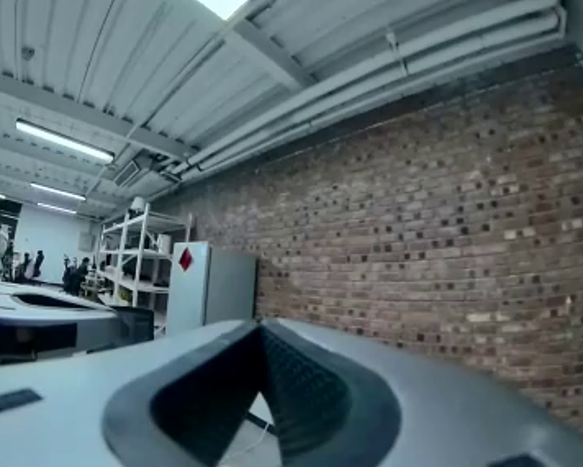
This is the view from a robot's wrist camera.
The range from the camera to the spot at x=179, y=126 is two hundred forty-five centimetres.
In the real scene, the spot at x=400, y=189 and the spot at x=372, y=199 are separated by nineteen centimetres, point to point.
In this image, the depth of the spot at x=123, y=23 is roughly one hundred ten centimetres.
The nearer to the camera, of the spot at x=369, y=235 and the spot at x=71, y=159, is the spot at x=369, y=235.
Measured from the camera, the spot at x=264, y=220 sits behind the spot at x=372, y=199 by fifty-nine centimetres.
In camera coordinates, the spot at x=400, y=189 has a depth of one hundred fifty centimetres.
The spot at x=179, y=126 and the spot at x=71, y=159 are two hundred thirty-eight centimetres apart.
